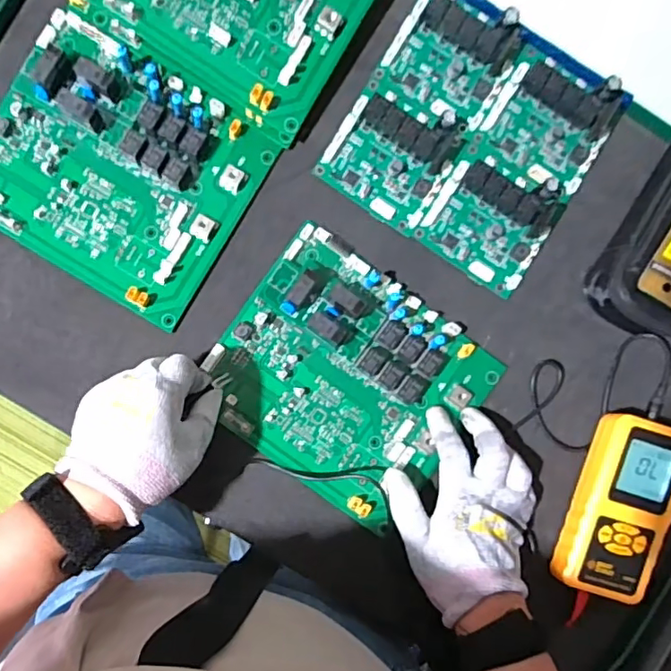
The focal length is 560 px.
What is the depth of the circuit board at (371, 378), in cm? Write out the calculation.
Edge pixels: (234, 318), (435, 467)
Actual span ≈ 19.7 cm
Apparent span = sqrt((435 - 234)^2 + (467 - 318)^2) = 250 px
Depth = focal length * actual span / apparent span = 560 * 19.7 / 250 = 44.1 cm
